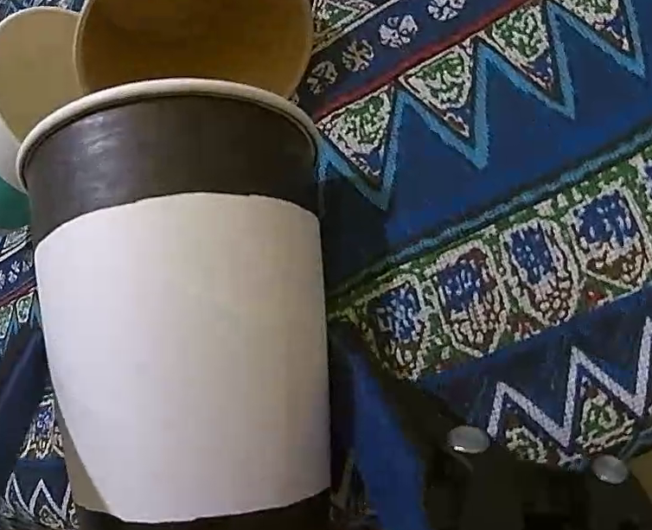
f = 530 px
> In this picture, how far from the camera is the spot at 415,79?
around 13.3 cm
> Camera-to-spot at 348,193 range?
around 13.5 cm
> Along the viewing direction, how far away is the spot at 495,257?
around 11.2 cm
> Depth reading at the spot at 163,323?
around 8.4 cm
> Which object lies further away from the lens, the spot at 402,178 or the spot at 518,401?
the spot at 402,178
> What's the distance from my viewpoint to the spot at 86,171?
around 8.7 cm
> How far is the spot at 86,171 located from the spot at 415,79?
around 8.7 cm
